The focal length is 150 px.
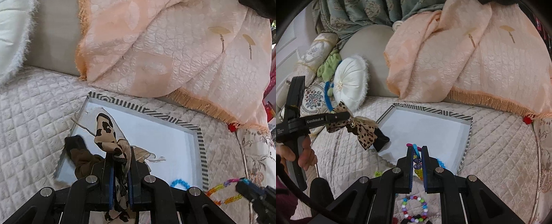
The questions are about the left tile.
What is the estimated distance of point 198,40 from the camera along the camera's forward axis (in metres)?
0.356

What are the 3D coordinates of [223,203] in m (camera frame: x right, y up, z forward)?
(0.254, -0.251, 0.305)

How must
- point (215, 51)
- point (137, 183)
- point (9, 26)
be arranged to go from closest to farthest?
point (137, 183)
point (9, 26)
point (215, 51)

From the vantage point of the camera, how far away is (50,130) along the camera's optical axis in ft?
0.926

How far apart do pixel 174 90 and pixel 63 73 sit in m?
0.368

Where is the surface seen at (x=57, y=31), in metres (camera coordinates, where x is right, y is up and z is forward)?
(-0.231, 0.248, 0.343)

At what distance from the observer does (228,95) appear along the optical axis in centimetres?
45.3

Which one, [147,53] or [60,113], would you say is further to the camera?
[147,53]

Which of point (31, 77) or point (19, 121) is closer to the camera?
point (19, 121)

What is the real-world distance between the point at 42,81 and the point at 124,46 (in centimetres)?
26.5

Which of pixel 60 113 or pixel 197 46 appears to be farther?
pixel 197 46

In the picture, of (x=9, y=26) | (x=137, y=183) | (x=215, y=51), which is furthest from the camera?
(x=215, y=51)

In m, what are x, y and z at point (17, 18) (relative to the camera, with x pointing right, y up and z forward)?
(-0.290, 0.247, 0.217)

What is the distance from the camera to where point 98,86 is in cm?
42.4

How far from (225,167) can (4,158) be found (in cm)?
60.7

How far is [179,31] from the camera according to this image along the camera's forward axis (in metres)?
0.351

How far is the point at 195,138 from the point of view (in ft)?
1.338

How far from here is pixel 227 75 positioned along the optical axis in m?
0.405

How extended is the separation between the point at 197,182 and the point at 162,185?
1.044 feet

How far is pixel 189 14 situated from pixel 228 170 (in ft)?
1.662

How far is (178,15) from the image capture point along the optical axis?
13.76 inches

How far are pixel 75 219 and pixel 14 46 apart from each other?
16.00 inches

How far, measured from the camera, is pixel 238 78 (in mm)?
417
